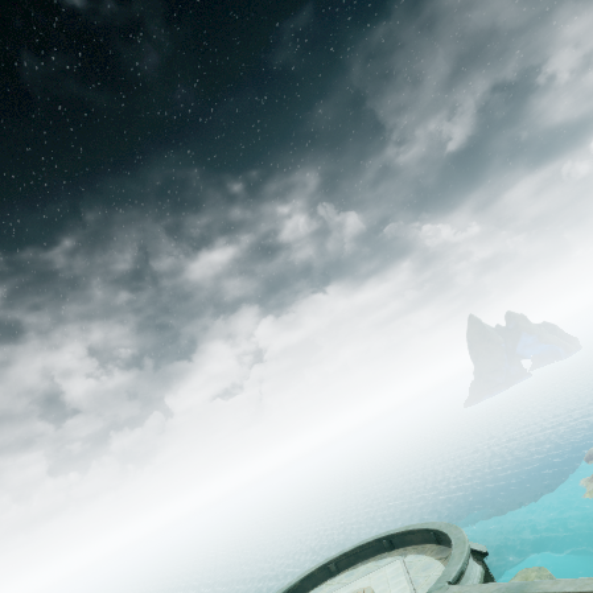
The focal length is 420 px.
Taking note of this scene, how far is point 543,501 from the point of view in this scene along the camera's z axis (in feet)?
160

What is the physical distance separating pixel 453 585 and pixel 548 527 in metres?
39.4

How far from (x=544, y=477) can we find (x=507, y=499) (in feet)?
26.3

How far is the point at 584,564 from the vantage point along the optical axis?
3437 centimetres

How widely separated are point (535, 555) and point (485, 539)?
15347 mm

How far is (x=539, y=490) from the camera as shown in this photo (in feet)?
235

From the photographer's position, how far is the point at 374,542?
24523 millimetres

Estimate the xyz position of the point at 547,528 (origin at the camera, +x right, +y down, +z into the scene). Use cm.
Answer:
(2682, 2531, 4469)

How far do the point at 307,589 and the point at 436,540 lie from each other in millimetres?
8536

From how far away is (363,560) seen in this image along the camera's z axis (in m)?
24.6

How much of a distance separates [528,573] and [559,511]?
2142 centimetres

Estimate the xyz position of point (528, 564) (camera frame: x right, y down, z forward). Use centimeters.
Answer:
(2079, 2437, 3707)

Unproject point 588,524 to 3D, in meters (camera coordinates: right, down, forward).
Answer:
(28.83, 22.99, 41.47)

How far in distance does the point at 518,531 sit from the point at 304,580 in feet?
119

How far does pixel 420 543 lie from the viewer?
22.8m

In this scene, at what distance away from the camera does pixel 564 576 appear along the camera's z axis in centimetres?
3425

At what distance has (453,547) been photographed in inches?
710

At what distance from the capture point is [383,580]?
2018 cm
